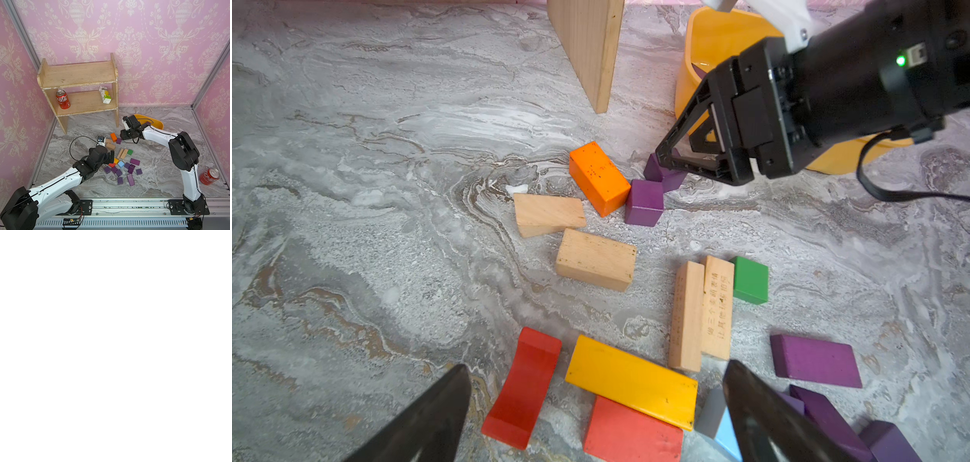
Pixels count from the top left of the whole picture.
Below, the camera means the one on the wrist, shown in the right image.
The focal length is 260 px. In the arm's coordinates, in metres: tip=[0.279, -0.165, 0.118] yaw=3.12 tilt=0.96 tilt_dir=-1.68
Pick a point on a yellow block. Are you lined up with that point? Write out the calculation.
Yellow block: at (631, 382)
Where the gripper would land if lowered vertically: (580, 373)
Gap right in the picture ≈ 0.035 m
Gap up in the picture ≈ -0.005 m
Picture right, in the arm's axes = (cos(yaw), sin(yaw)) = (cos(3.12), sin(3.12)) = (-1.000, 0.022)
Picture up, in the arm's axes = (-sin(yaw), cos(yaw)) = (-0.022, -1.000)
Move = gap right · picture right + gap up · picture up = 0.035 · (-1.000, 0.022) + (-0.005) · (-0.022, -1.000) = (-0.035, 0.006) m
New position = tip + move = (0.279, -0.165) + (-0.035, 0.006) = (0.244, -0.159) m
Distance to move = √((-0.035)² + 0.006²) = 0.036 m
Lined up (within 0.02 m)? 0.036 ≥ 0.02, so no
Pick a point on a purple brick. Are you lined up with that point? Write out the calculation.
Purple brick: at (672, 180)
Where the gripper would land if lowered vertically: (580, 373)
Gap right in the picture ≈ 0.084 m
Gap up in the picture ≈ 0.154 m
Picture right, in the arm's axes = (cos(yaw), sin(yaw)) = (cos(3.12), sin(3.12)) = (-1.000, 0.022)
Picture up, in the arm's axes = (-sin(yaw), cos(yaw)) = (-0.022, -1.000)
Move = gap right · picture right + gap up · picture up = 0.084 · (-1.000, 0.022) + 0.154 · (-0.022, -1.000) = (-0.087, -0.152) m
New position = tip + move = (0.279, -0.165) + (-0.087, -0.152) = (0.192, -0.317) m
Distance to move = √((-0.087)² + (-0.152)²) = 0.175 m
Lined up (within 0.02 m)? 0.175 ≥ 0.02, so no
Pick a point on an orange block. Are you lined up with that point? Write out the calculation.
Orange block: at (600, 178)
Where the gripper would land if lowered vertically: (580, 373)
Gap right in the picture ≈ 0.012 m
Gap up in the picture ≈ 0.145 m
Picture right, in the arm's axes = (cos(yaw), sin(yaw)) = (cos(3.12), sin(3.12)) = (-1.000, 0.022)
Picture up, in the arm's axes = (-sin(yaw), cos(yaw)) = (-0.022, -1.000)
Move = gap right · picture right + gap up · picture up = 0.012 · (-1.000, 0.022) + 0.145 · (-0.022, -1.000) = (-0.015, -0.145) m
New position = tip + move = (0.279, -0.165) + (-0.015, -0.145) = (0.264, -0.310) m
Distance to move = √((-0.015)² + (-0.145)²) = 0.146 m
Lined up (within 0.02 m)? 0.146 ≥ 0.02, so no
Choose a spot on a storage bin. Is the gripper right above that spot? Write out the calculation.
Storage bin: at (708, 39)
Where the gripper would land if lowered vertically: (580, 373)
Gap right in the picture ≈ 0.151 m
Gap up in the picture ≈ 0.355 m
Picture right, in the arm's axes = (cos(yaw), sin(yaw)) = (cos(3.12), sin(3.12)) = (-1.000, 0.022)
Picture up, in the arm's axes = (-sin(yaw), cos(yaw)) = (-0.022, -1.000)
Move = gap right · picture right + gap up · picture up = 0.151 · (-1.000, 0.022) + 0.355 · (-0.022, -1.000) = (-0.159, -0.352) m
New position = tip + move = (0.279, -0.165) + (-0.159, -0.352) = (0.120, -0.517) m
Distance to move = √((-0.159)² + (-0.352)²) = 0.386 m
Lined up (within 0.02 m)? 0.386 ≥ 0.02, so no
